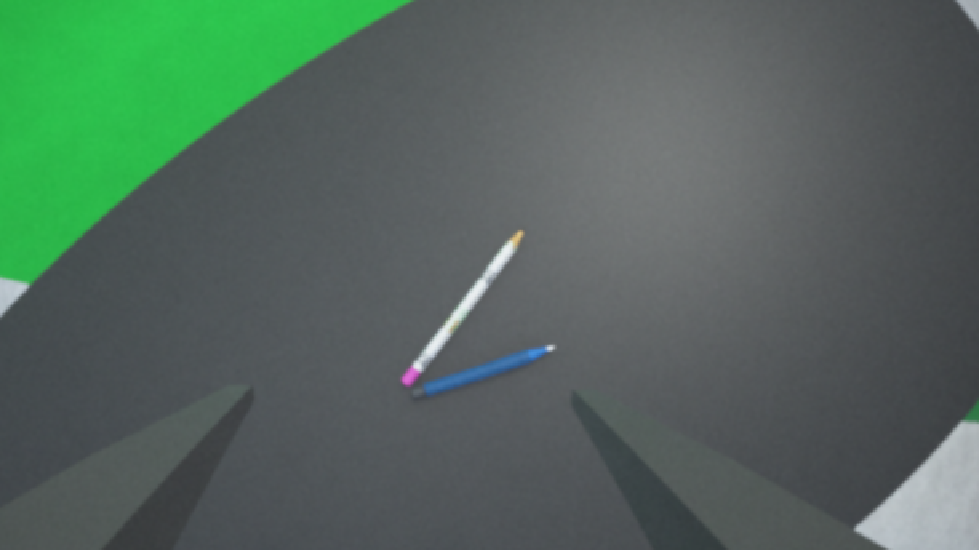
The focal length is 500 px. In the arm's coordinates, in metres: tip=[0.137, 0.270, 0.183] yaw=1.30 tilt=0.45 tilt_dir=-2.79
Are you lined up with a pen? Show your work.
Pen: at (477, 373)
Spot straight below the gripper: (490, 378)
Gap right in the picture ≈ -0.008 m
Gap up in the picture ≈ 0.004 m
Picture right, in the arm's axes = (cos(yaw), sin(yaw)) = (cos(1.30), sin(1.30)) = (0.267, 0.964)
Picture up, in the arm's axes = (-sin(yaw), cos(yaw)) = (-0.964, 0.267)
Move = gap right × picture right + gap up × picture up = -0.008 × (0.267, 0.964) + 0.004 × (-0.964, 0.267) = (-0.006, -0.007) m
Target = tip + move = (0.137, 0.270) + (-0.006, -0.007) = (0.131, 0.263) m
Distance to move = √((-0.006)² + (-0.007)²) = 0.009 m
Lined up (within 0.02 m)? 0.009 < 0.02, so yes
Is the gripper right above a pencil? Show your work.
Pencil: at (463, 310)
Spot straight below the gripper: (490, 378)
Gap right in the picture ≈ -0.018 m
Gap up in the picture ≈ 0.047 m
Picture right, in the arm's axes = (cos(yaw), sin(yaw)) = (cos(1.30), sin(1.30)) = (0.267, 0.964)
Picture up, in the arm's axes = (-sin(yaw), cos(yaw)) = (-0.964, 0.267)
Move = gap right × picture right + gap up × picture up = -0.018 × (0.267, 0.964) + 0.047 × (-0.964, 0.267) = (-0.050, -0.005) m
Target = tip + move = (0.137, 0.270) + (-0.050, -0.005) = (0.087, 0.265) m
Distance to move = √((-0.050)² + (-0.005)²) = 0.050 m
Lined up (within 0.02 m)? 0.050 ≥ 0.02, so no
